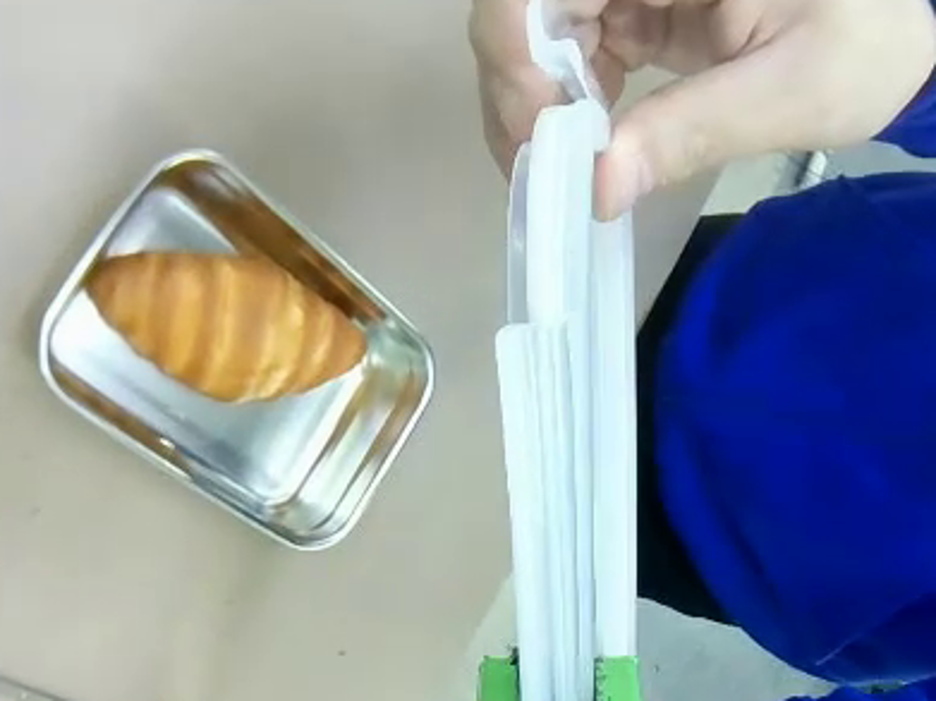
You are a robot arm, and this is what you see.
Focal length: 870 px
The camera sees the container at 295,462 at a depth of 43.9 centimetres.
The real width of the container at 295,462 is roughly 12.8 centimetres.
